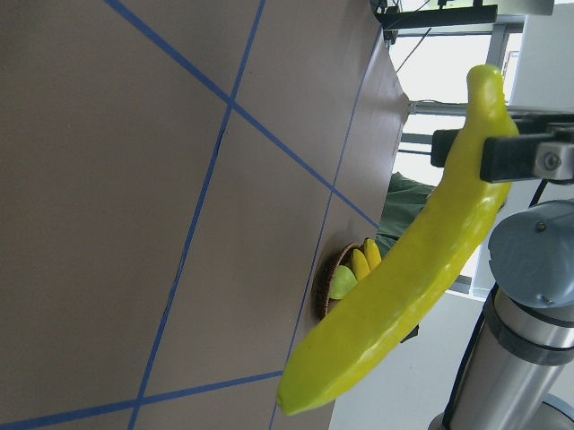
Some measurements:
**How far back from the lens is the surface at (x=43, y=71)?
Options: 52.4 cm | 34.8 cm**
34.8 cm

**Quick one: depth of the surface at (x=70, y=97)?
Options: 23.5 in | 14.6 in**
14.6 in

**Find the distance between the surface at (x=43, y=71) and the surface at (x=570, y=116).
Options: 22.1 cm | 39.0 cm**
39.0 cm

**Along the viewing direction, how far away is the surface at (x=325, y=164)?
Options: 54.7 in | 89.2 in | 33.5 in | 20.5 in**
33.5 in

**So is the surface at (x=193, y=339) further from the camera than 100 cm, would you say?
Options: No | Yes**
No

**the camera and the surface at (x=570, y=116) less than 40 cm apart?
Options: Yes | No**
Yes

